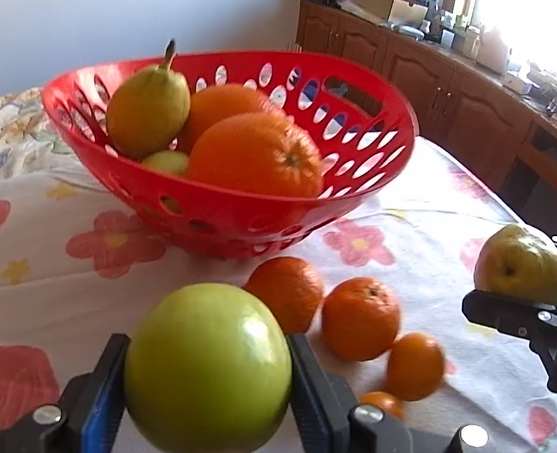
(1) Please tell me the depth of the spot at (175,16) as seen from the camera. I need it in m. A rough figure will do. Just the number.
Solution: 1.74
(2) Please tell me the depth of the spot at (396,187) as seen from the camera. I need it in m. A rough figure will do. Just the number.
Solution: 0.36
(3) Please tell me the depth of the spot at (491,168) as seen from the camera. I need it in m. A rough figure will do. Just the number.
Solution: 1.25
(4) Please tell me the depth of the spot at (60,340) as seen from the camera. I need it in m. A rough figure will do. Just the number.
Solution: 0.17
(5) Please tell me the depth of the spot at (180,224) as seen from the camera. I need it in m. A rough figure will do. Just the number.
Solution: 0.18
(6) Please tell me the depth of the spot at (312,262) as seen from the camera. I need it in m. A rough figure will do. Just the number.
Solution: 0.26
